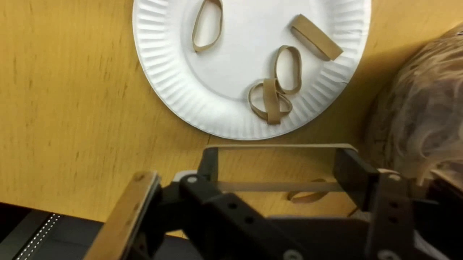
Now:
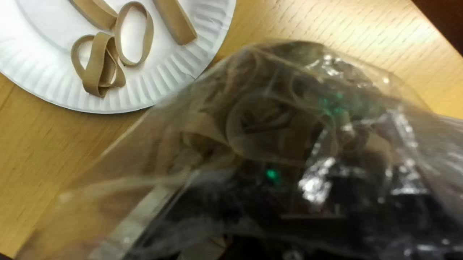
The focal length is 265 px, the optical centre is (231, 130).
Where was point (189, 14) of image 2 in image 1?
[329, 34]
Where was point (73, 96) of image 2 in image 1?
[257, 130]
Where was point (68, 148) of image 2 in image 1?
[257, 165]
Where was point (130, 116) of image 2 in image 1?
[296, 128]
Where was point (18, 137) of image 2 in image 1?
[222, 169]
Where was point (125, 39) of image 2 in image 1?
[280, 74]
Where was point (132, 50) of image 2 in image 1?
[286, 80]
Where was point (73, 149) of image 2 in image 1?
[261, 165]
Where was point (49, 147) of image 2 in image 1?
[243, 169]
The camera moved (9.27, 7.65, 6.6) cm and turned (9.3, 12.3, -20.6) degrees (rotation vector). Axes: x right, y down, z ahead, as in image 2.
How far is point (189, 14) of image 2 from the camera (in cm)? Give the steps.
Same point in image 1: (329, 34)
Lens distortion: small
Corrected for the turn = (329, 34) rotated by (-9.3, -12.3, 20.6) degrees = (284, 111)
Shift in y = 111 - 14 = 97 px
Pixels from centre = 111 - 130 = -19 px
Depth = (focal length × move down - pixels from centre × move ahead) / shift = (265 × 7.65 - (-19) × 6.6) / 97 = (2027.25 - (-125.4)) / 97 = 2152.65 / 97 = 22.2 cm
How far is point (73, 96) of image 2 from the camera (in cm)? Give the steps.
Same point in image 1: (257, 130)
Lens distortion: small
Corrected for the turn = (257, 130) rotated by (-9.3, -12.3, 20.6) degrees = (191, 172)
Shift in x = 191 - 73 = 118 px
Pixels from centre = 191 - 231 = -40 px
Depth = (focal length × move right - pixels from centre × move ahead) / shift = (265 × 9.27 - (-40) × 6.6) / 118 = (2456.55 - (-264)) / 118 = 2720.55 / 118 = 23.1 cm
